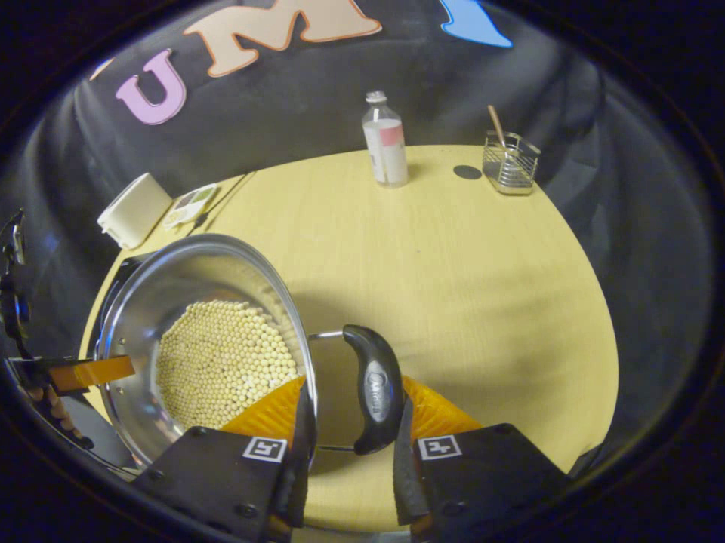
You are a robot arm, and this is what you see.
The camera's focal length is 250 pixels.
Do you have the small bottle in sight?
Yep.

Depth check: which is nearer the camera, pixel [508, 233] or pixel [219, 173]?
Pixel [508, 233].

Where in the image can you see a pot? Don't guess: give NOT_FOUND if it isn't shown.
[197, 272]

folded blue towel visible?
Nope.

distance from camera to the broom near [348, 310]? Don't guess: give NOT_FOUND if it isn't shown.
NOT_FOUND

